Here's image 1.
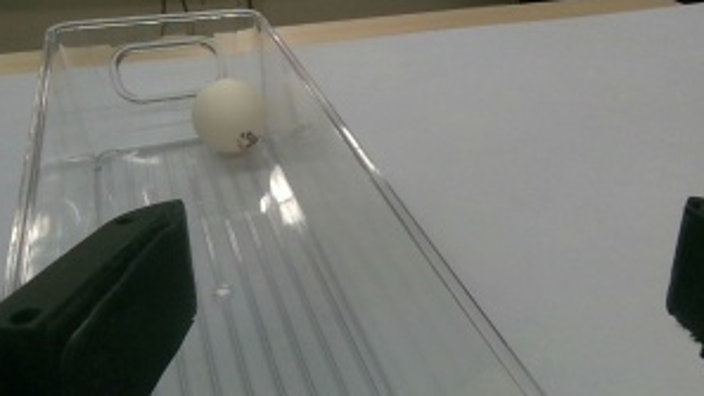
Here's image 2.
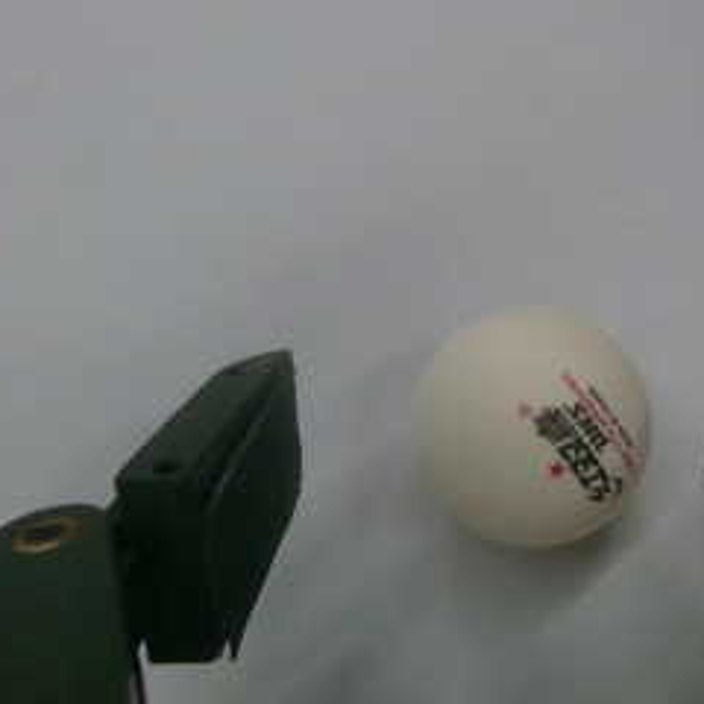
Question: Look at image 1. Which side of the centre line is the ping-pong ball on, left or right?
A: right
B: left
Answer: B

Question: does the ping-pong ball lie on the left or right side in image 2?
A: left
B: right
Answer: B

